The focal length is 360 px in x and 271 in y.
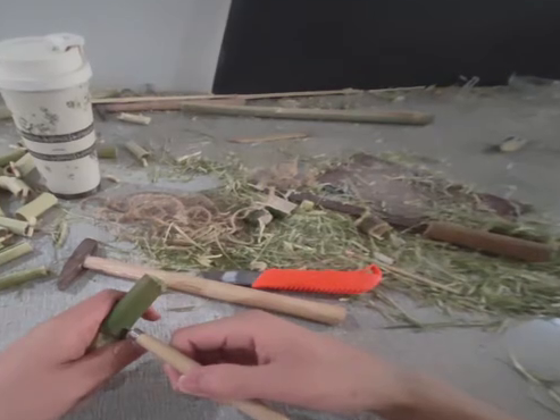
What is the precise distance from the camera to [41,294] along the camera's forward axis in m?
0.269

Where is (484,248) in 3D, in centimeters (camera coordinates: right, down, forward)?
(20.5, 6.2, 46.8)

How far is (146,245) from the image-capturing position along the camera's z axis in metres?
0.352

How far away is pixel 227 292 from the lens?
314mm

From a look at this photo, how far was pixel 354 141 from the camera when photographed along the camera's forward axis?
0.664 m

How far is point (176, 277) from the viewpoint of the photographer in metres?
0.313

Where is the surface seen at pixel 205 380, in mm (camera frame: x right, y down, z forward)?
(-33, 113, 162)

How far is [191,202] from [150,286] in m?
0.234

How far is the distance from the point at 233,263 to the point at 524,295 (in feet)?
0.926

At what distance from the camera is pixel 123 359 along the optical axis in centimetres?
18.4

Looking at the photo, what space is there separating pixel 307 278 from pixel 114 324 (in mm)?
204

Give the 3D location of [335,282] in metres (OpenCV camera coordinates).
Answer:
(0.052, 0.090, 0.362)

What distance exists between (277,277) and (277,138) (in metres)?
0.364

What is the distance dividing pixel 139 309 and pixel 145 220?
0.674 feet

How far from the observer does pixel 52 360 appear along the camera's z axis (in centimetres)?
15.2

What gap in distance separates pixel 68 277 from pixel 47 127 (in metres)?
0.186

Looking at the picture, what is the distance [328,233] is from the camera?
1.431ft

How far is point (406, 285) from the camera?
39.5 centimetres
